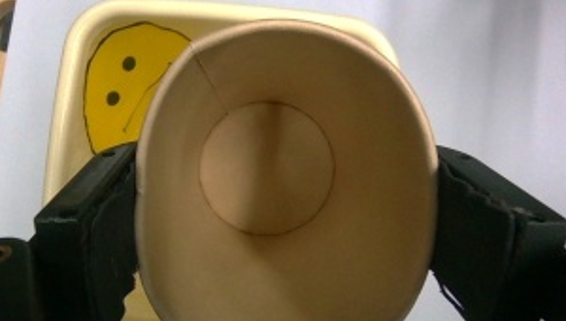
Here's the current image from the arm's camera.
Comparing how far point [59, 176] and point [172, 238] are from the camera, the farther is point [59, 176].
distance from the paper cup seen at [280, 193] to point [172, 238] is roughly 6.5 cm
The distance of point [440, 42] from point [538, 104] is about 9.4 cm.
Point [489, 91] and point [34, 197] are 38.6 cm apart.
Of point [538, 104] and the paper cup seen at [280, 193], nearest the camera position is the paper cup seen at [280, 193].
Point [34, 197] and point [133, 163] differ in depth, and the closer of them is point [133, 163].
